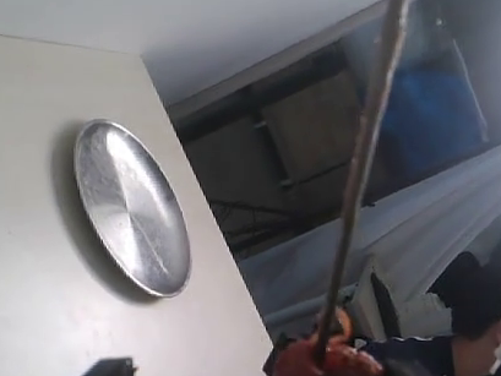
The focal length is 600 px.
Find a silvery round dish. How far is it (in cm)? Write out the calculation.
Pixel: (130, 202)
Edges: (89, 122), (175, 294)
Size in the image = sqrt((175 - 89)^2 + (294 - 122)^2) = 192 px
Physical size ≈ 20.3 cm
Distance = focal length * physical size / size in the image = 600 * 20.3 / 192 = 63.4 cm
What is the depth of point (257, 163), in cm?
354.4
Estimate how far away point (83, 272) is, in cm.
54.1
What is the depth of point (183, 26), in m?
0.832
